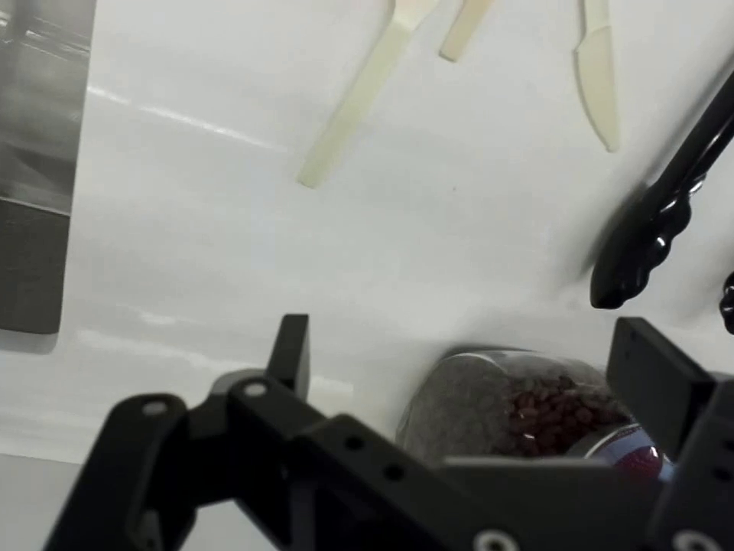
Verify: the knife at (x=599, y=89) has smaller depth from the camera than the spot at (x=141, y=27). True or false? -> False.
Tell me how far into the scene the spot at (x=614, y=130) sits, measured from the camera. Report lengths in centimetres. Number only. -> 29.4
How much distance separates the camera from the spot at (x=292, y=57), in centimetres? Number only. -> 25.4
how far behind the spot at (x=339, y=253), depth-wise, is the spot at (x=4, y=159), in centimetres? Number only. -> 10.4
